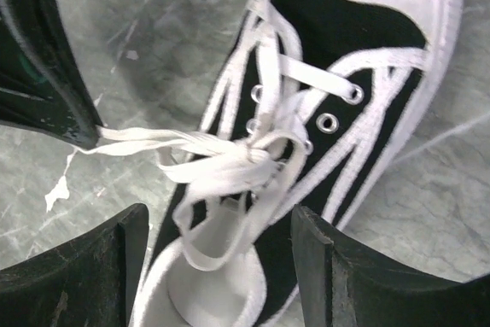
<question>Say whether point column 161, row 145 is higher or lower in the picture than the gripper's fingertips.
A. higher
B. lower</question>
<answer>A.</answer>
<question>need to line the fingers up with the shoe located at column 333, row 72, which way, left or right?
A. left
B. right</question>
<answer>B.</answer>
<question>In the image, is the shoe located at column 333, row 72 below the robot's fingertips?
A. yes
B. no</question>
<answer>B.</answer>
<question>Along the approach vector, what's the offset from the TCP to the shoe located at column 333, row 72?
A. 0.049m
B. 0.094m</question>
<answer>A.</answer>
